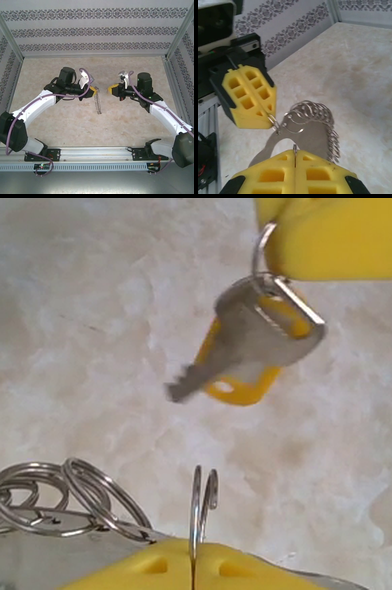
The range from the camera to the key @ x=242, y=356 is 13.5 cm.
Measured from the camera, the point at x=240, y=420 is 38.4 cm away.
The camera sees the point at x=72, y=303 at a depth of 39.6 cm.
